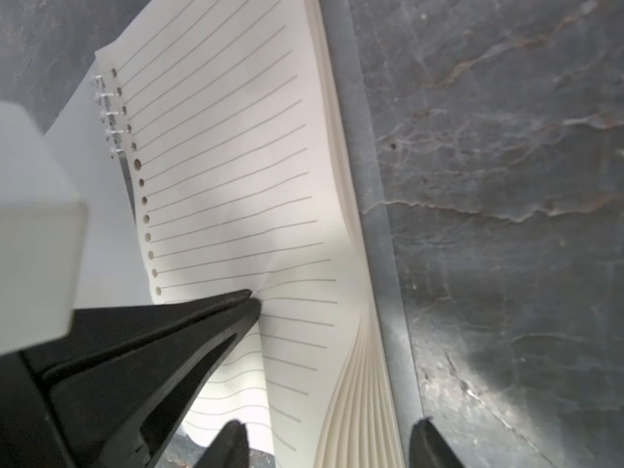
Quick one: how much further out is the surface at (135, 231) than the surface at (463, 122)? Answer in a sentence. The surface at (135, 231) sits 12 cm further back.
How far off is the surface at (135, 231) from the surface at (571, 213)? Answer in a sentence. The distance is about 22 cm.
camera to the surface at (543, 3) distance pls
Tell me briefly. Approximately 9 cm.
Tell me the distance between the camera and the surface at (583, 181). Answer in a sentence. It's about 9 cm away.
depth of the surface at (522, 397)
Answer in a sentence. That's 10 cm.
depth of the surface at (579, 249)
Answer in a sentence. The surface at (579, 249) sits about 9 cm away.
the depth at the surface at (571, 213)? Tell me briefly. 9 cm from the camera.
